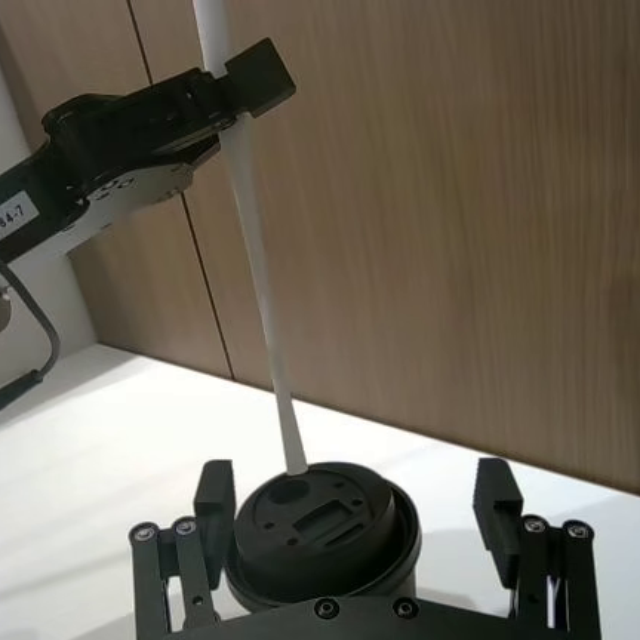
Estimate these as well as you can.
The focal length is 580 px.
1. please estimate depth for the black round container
24.2 cm.
